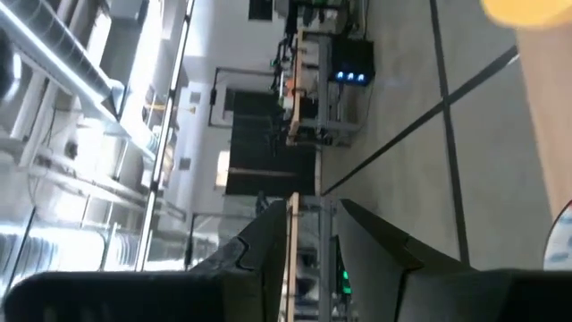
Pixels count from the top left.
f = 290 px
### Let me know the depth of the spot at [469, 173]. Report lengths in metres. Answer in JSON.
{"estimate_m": 1.60}

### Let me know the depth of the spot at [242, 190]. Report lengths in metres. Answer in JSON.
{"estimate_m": 4.17}

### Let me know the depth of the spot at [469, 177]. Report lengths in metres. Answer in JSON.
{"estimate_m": 1.60}

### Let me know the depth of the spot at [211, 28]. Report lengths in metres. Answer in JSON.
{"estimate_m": 4.04}

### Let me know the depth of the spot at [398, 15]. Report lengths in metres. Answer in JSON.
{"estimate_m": 2.65}

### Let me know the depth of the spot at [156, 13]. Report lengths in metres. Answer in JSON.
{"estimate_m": 3.54}

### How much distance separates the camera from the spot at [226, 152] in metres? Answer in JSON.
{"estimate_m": 4.14}

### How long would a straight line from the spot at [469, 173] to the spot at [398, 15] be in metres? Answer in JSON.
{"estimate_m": 1.76}

